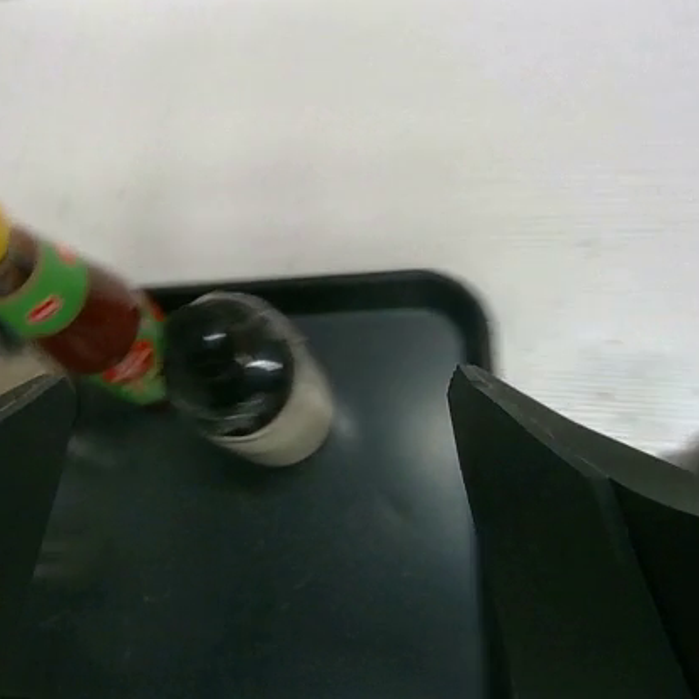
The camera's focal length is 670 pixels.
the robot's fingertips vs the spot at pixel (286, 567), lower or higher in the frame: higher
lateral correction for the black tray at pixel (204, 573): left
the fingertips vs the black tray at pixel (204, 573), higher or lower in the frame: higher
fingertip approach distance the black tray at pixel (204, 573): 0.034 meters
